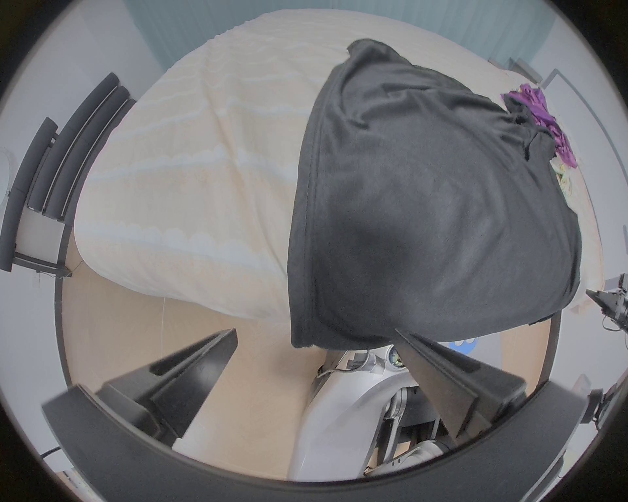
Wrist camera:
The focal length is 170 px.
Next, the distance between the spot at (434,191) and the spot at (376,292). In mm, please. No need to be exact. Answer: 90
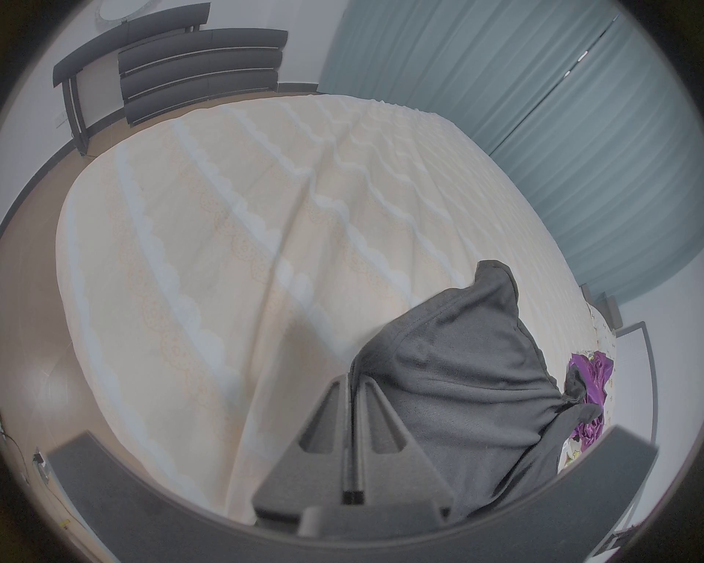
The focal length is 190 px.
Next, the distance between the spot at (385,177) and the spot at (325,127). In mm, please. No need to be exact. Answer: 120
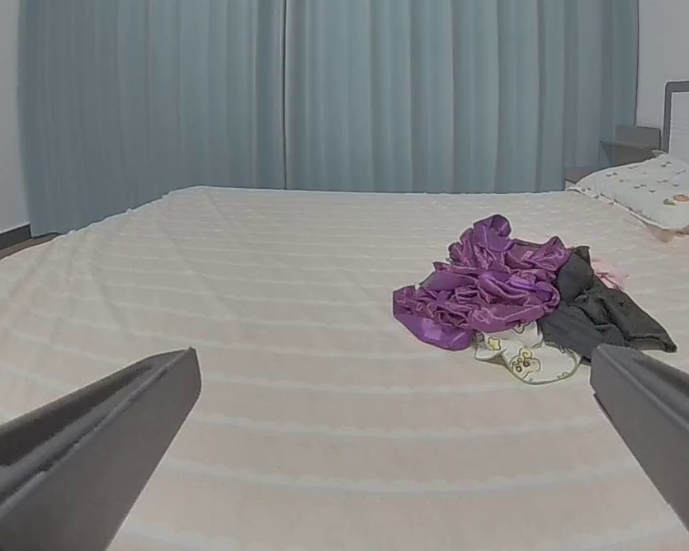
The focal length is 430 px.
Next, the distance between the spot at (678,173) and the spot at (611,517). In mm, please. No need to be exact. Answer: 1378
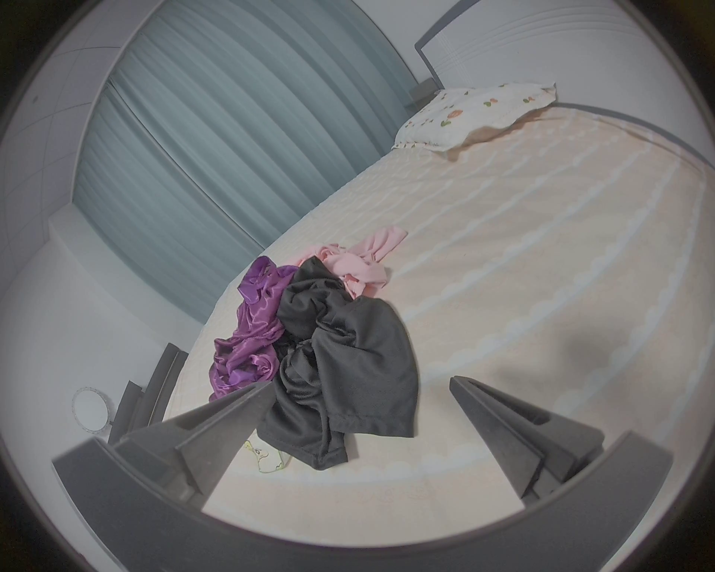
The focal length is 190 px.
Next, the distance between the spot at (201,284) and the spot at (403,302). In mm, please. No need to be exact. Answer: 2351
